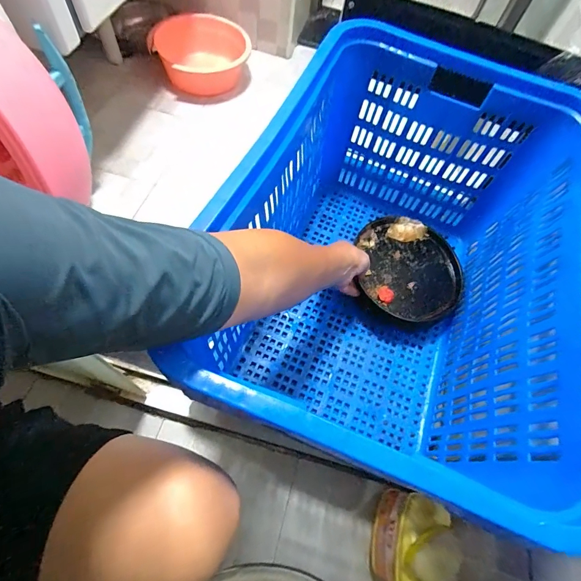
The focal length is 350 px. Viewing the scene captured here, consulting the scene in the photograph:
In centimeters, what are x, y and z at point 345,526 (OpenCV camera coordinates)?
(10.9, 46.4, 68.8)

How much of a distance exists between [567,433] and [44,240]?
1.557ft

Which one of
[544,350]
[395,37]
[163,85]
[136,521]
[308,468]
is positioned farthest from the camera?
[163,85]

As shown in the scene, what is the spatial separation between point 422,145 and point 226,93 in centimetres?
82.7

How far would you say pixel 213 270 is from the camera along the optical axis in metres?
0.271

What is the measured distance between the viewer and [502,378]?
470 millimetres

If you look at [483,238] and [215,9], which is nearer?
[483,238]

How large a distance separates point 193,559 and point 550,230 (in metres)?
0.616

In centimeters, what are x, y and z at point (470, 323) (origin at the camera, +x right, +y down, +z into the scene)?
(32.8, 6.0, 63.8)

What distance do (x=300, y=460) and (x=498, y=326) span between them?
46.7 centimetres

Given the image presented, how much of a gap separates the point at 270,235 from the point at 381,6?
1.707 feet

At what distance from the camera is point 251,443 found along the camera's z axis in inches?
28.92

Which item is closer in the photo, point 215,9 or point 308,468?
point 308,468

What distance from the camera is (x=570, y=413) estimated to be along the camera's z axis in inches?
14.31

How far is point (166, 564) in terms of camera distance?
0.302 meters

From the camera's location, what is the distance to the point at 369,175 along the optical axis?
2.634 ft

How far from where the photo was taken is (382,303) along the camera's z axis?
2.186ft

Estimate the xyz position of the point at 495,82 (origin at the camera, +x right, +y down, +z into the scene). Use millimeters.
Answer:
(345, -351, 591)

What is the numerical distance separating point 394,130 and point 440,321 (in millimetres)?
396

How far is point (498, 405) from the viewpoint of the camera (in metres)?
0.460

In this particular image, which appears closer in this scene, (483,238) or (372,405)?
(372,405)

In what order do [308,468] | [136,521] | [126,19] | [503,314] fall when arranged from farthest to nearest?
[126,19] → [308,468] → [503,314] → [136,521]

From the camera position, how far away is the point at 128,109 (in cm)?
113.9
